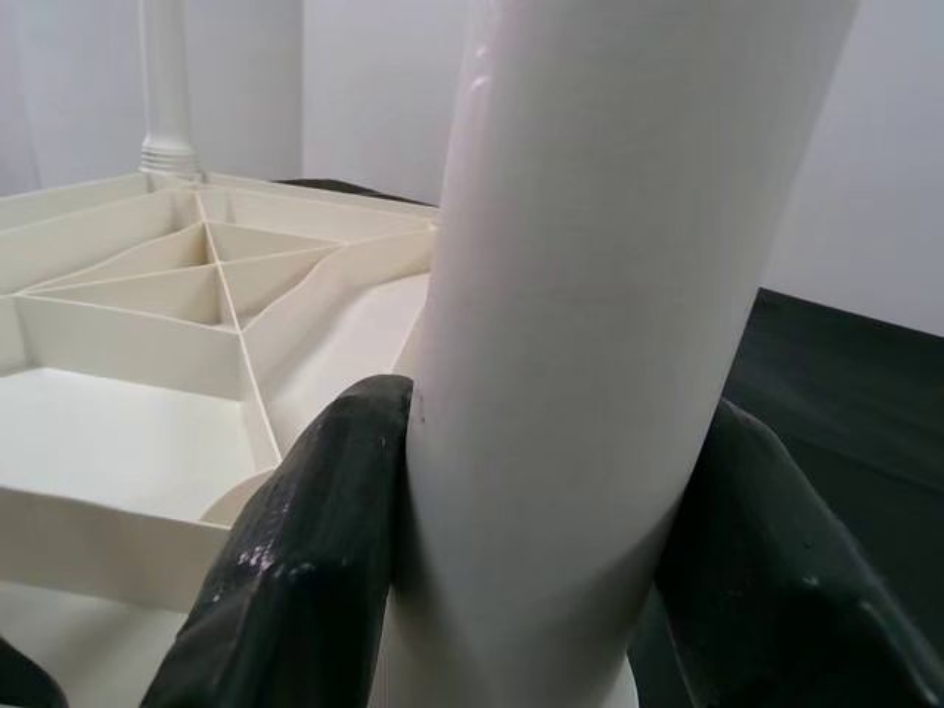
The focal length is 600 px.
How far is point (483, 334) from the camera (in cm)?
5.9
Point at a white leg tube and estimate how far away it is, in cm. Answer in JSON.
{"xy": [630, 136], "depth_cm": 5.2}
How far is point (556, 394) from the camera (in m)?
0.057
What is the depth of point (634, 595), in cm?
7.0
